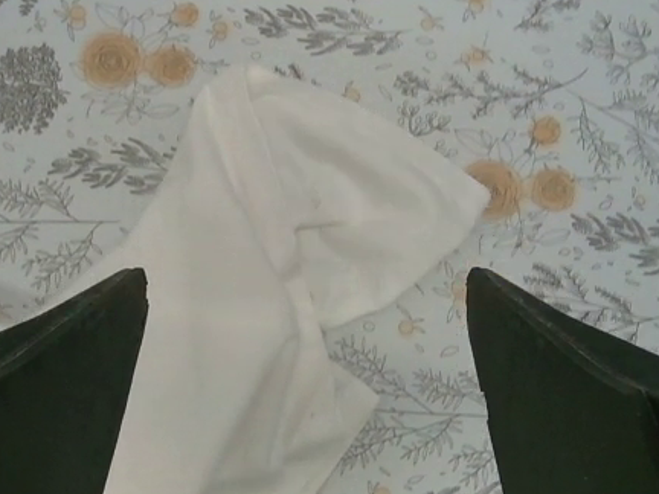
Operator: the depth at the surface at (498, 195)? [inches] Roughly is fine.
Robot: 15 in
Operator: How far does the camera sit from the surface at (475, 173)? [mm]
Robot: 384 mm
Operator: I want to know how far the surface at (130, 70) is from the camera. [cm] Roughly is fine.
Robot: 38 cm
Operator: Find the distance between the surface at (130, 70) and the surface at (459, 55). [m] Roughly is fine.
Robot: 0.22 m
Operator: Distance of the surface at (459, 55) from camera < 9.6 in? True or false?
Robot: false
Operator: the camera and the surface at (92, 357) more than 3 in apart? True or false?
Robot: true
